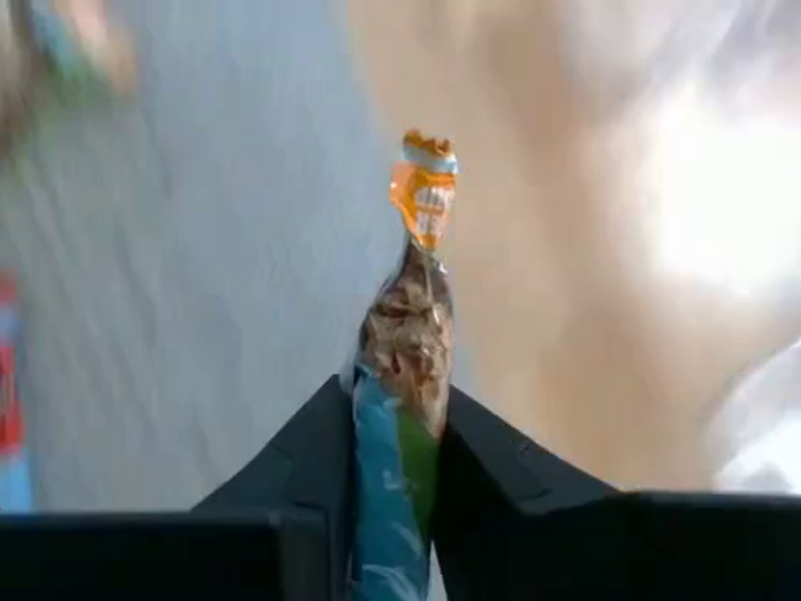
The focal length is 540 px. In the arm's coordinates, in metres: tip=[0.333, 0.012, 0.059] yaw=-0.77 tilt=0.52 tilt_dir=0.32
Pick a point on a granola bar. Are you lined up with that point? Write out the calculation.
Granola bar: at (409, 326)
Where the gripper would land: (307, 381)
Offset right in the image ≈ -0.008 m, ignoring height (the point only appears right of the landing spot because of the viewpoint)
Offset up in the image ≈ 0.013 m
Image right, in the arm's axes = (cos(yaw), sin(yaw)) = (cos(-0.77), sin(-0.77)) = (0.718, -0.696)
Image up, in the arm's axes = (-sin(yaw), cos(yaw)) = (0.696, 0.718)
Move = offset right · image right + offset up · image up = -0.008 · (0.718, -0.696) + 0.013 · (0.696, 0.718) = (0.003, 0.015) m
Goal = tip + move = (0.333, 0.012) + (0.003, 0.015) = (0.336, 0.027) m
Length of the move = √(0.003² + 0.015²) = 0.015 m
Lined up (within 0.02 m)? 0.015 < 0.02, so yes
